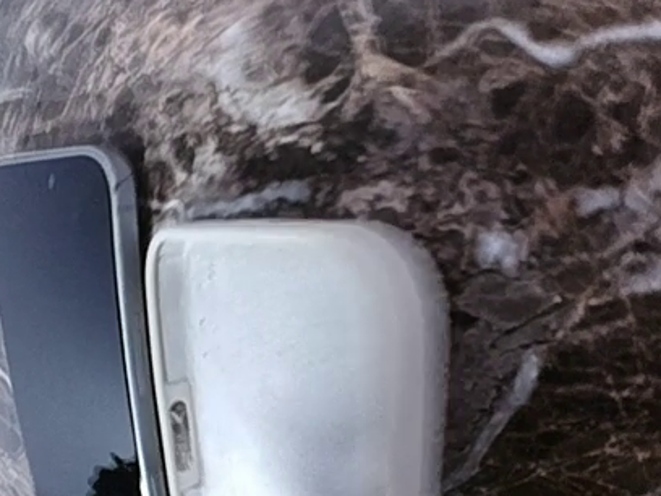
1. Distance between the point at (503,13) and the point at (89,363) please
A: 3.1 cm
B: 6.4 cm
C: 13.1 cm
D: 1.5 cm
C: 13.1 cm
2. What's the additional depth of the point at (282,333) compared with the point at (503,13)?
2.2 cm
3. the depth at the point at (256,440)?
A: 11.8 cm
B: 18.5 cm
A: 11.8 cm
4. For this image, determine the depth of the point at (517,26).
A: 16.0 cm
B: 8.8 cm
B: 8.8 cm
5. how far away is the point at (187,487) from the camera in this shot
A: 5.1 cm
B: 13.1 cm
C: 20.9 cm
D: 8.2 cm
B: 13.1 cm
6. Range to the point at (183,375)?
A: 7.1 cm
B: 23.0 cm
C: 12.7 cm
C: 12.7 cm
